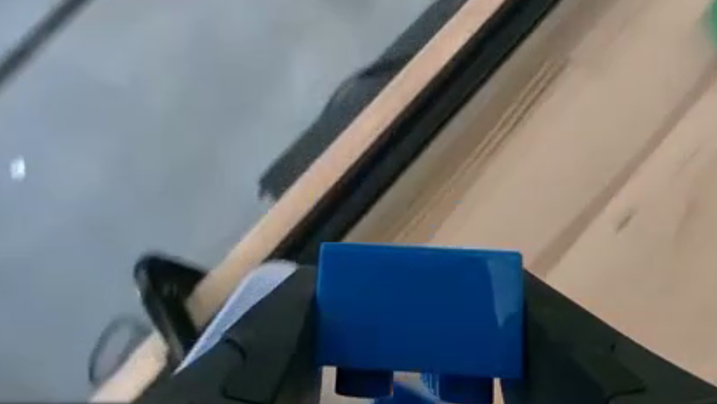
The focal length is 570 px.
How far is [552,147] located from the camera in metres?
0.313

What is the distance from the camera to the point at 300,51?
143.9 centimetres

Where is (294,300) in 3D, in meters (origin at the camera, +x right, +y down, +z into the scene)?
(-0.010, 0.015, 0.088)

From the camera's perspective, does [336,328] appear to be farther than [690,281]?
No

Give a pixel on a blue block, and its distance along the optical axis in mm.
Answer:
(416,307), 85 mm

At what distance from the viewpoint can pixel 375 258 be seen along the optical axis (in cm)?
8.7

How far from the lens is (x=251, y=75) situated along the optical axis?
4.745 ft

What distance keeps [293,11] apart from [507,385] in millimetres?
1502

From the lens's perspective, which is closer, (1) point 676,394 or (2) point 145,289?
(1) point 676,394

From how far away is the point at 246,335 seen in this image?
0.246 feet

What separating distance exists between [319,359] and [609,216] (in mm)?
253

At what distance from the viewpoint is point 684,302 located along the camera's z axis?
278mm

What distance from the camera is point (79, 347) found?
131.5 cm

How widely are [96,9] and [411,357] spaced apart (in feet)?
5.959

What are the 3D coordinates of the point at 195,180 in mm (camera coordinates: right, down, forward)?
(-401, -54, 1388)

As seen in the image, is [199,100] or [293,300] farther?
[199,100]

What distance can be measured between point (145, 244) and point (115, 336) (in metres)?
0.223

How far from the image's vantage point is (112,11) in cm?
160.8
